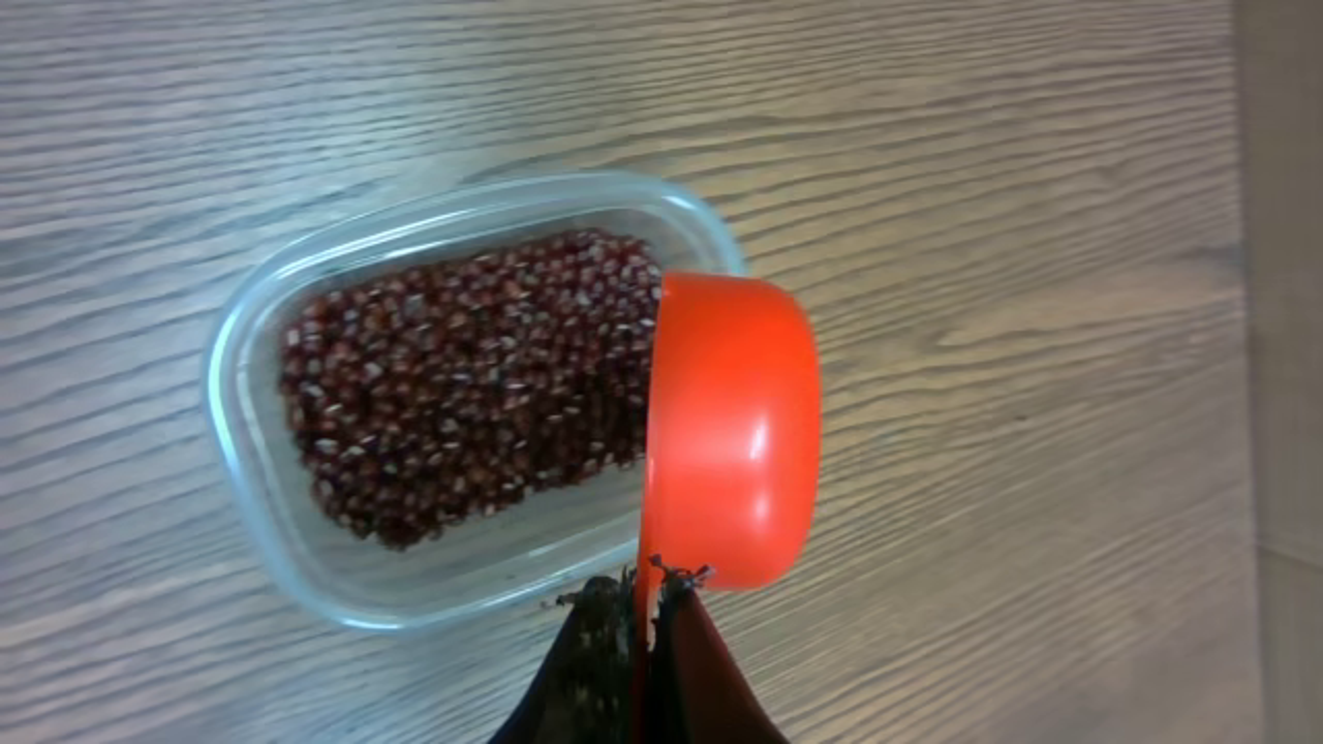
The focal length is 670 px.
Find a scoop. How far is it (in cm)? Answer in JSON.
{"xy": [728, 432], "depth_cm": 10.8}
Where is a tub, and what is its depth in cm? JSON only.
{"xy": [247, 486], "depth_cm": 17.2}
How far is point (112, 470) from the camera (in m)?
0.221
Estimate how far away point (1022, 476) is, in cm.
37.3
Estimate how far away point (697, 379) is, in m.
0.110
